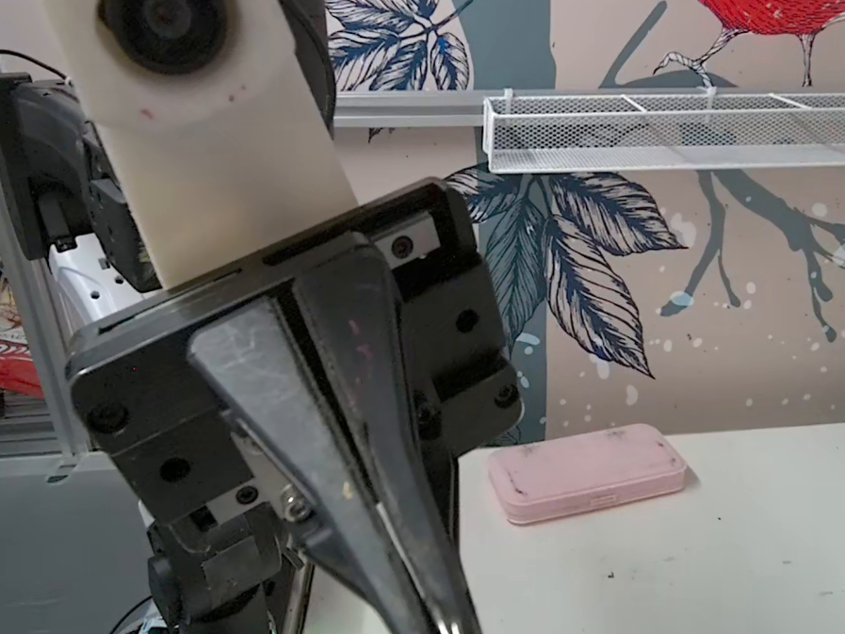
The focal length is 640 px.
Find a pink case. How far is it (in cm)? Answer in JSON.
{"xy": [559, 478], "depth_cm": 65.8}
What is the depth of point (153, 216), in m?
0.141
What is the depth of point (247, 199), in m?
0.150
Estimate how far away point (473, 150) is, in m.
0.699
